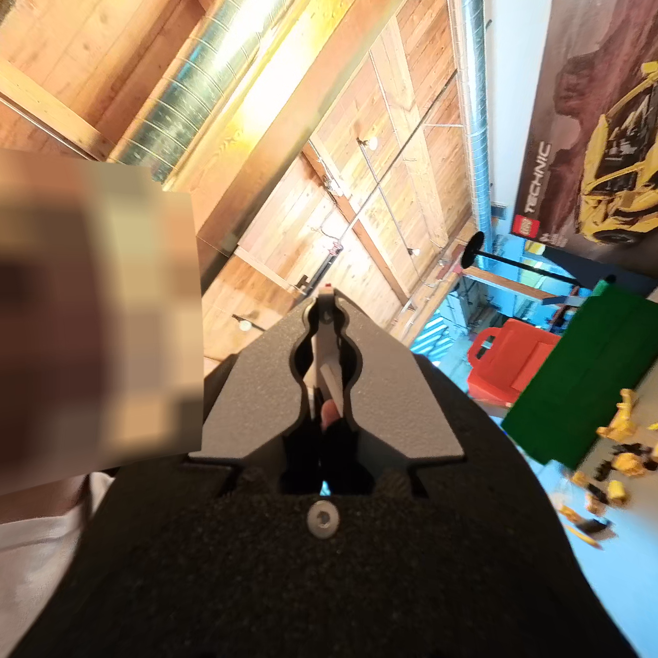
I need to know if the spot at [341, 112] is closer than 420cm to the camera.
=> Yep.
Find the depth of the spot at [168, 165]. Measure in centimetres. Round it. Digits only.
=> 153
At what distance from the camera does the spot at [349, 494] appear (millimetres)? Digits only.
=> 142
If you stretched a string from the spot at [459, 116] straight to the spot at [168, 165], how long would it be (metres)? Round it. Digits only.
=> 4.62
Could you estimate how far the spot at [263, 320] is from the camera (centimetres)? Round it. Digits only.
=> 351
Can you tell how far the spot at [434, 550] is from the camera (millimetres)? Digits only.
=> 46
